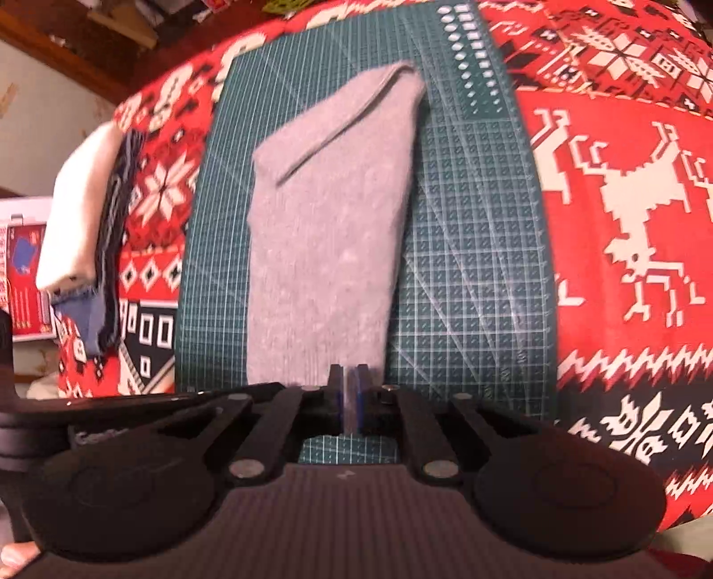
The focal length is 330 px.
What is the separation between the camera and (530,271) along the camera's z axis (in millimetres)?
180

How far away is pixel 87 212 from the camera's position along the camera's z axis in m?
0.293

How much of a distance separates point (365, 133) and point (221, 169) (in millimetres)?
164

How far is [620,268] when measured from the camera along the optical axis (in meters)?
0.156

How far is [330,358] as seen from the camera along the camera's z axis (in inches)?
7.34

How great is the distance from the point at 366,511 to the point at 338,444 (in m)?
0.173

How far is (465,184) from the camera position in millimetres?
203

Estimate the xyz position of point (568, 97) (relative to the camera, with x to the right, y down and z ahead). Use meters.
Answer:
(0.178, -0.154, 0.182)

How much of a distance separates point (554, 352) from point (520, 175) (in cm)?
11.7

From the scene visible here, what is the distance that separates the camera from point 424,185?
21.4 centimetres

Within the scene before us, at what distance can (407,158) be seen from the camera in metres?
0.187

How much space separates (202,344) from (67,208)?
0.278m

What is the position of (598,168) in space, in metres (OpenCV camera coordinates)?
(0.179, -0.087, 0.169)

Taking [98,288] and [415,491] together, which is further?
[98,288]

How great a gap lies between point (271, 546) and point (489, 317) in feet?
0.587

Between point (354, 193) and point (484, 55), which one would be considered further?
point (484, 55)

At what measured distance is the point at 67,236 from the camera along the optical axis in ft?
0.938

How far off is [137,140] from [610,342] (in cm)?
55.6

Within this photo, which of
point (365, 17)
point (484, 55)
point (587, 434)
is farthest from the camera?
point (365, 17)

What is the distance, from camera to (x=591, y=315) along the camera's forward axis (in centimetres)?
16.1

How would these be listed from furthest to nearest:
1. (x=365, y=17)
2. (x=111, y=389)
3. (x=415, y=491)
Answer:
1. (x=111, y=389)
2. (x=365, y=17)
3. (x=415, y=491)

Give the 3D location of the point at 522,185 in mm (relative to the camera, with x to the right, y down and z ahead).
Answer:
(119, -70, 189)
